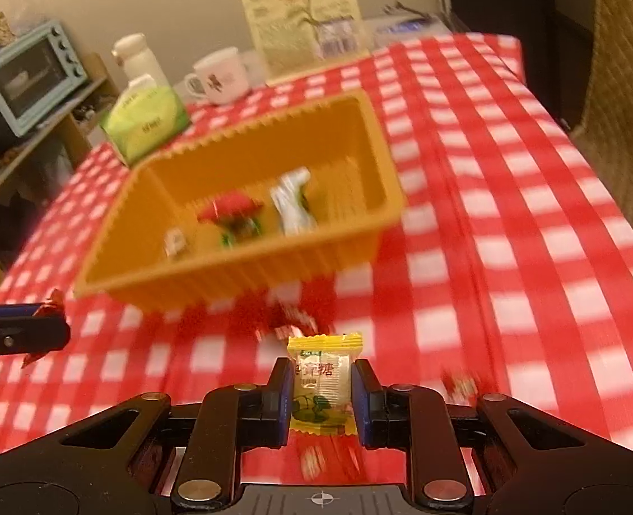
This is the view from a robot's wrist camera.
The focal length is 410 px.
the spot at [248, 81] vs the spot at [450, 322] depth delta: 42.6 cm
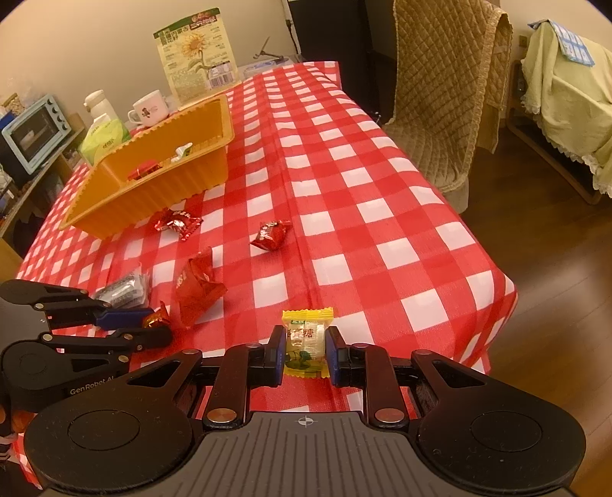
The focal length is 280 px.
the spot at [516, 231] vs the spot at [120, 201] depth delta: 75.1 cm
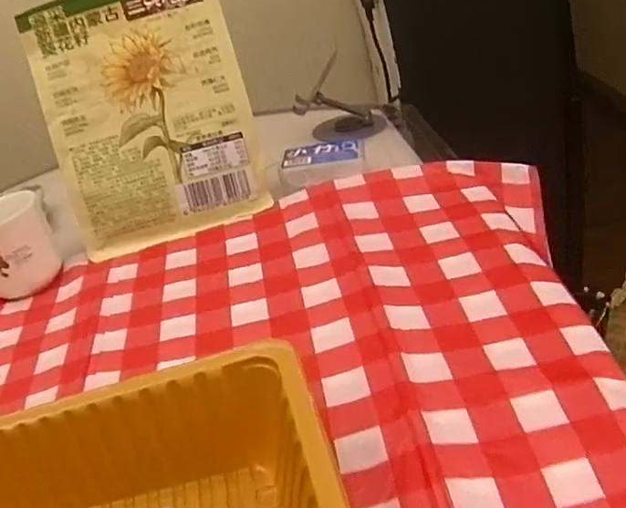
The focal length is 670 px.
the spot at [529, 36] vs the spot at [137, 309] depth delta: 42.9 cm
